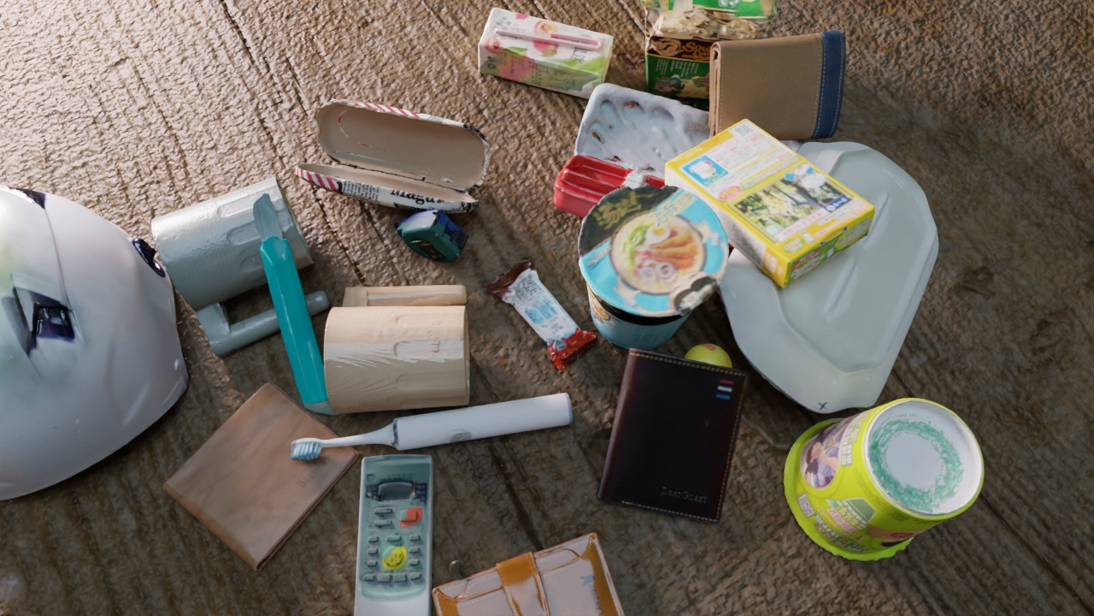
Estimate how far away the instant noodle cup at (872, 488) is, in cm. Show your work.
Opposite edges: (783, 478), (983, 478)
Actual size ≈ 14.4 cm
Apparent size = 983 − 783 = 200 px
Focal length ≈ 780 px
Depth = focal length × actual size / apparent size = 780 × 14.4 / 200 = 56.2 cm
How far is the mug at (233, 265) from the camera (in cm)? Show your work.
Opposite edges: (208, 199), (271, 335)
Actual size ≈ 12.4 cm
Apparent size = √((271 − 208)² + (335 − 199)²) = 150 px
Depth = focal length × actual size / apparent size = 780 × 12.4 / 150 = 64.5 cm
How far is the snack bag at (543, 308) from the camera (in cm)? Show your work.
Opposite edges: (506, 272), (579, 355)
Actual size ≈ 9.3 cm
Apparent size = √((579 − 506)² + (355 − 272)²) = 111 px
Depth = focal length × actual size / apparent size = 780 × 9.3 / 111 = 65.4 cm
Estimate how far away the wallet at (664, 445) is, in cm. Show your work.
Opposite edges: (687, 359), (657, 512)
Actual size ≈ 12.1 cm
Apparent size = √((687 − 657)² + (512 − 359)²) = 156 px
Depth = focal length × actual size / apparent size = 780 × 12.1 / 156 = 60.5 cm
